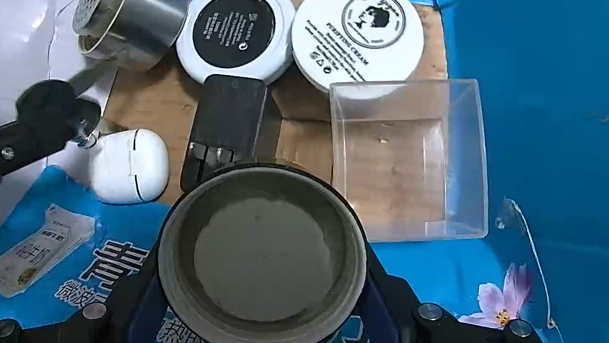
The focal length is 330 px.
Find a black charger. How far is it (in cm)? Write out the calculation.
Pixel: (229, 117)
Edge pixels: (190, 128), (256, 144)
Size in pixels = sqrt((256 - 190)^2 + (144 - 128)^2) = 68 px
Real size: about 3.1 cm
Depth = focal length * real size / size in pixels = 330 * 3.1 / 68 = 15.0 cm
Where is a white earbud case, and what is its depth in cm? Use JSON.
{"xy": [127, 165], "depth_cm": 18.0}
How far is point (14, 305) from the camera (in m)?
0.113
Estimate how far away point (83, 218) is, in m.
0.182
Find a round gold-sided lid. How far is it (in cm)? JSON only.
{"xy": [264, 252], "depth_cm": 9.8}
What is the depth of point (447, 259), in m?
0.137
